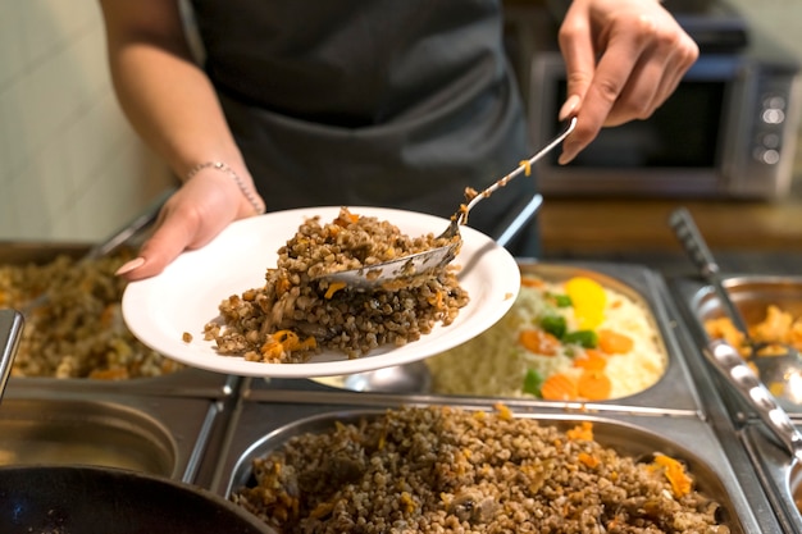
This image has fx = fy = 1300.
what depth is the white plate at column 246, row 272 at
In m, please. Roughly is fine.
0.78 meters
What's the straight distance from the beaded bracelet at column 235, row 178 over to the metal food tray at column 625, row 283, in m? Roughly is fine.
0.32 meters
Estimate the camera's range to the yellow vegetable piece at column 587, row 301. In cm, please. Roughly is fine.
98 centimeters
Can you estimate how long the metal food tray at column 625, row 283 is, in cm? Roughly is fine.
31 centimeters
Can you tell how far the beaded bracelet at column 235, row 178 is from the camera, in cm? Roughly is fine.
87 centimeters
